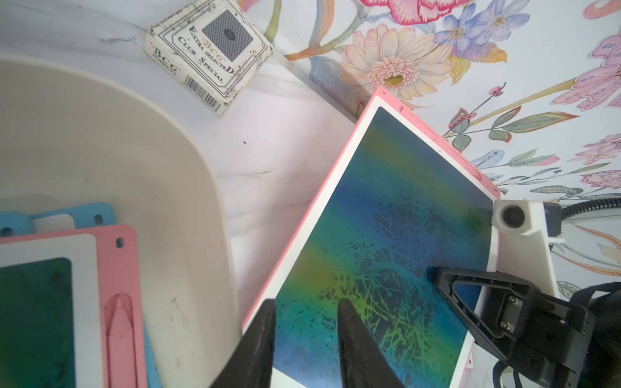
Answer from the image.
> If the camera rolled a full turn around its lens axis, which side of the image would the white card pack be on, left or right?
left
> Would choosing the white card pack be an error if the request was for whichever of the white card pack and the pink-framed tablet is further right in the image?
yes
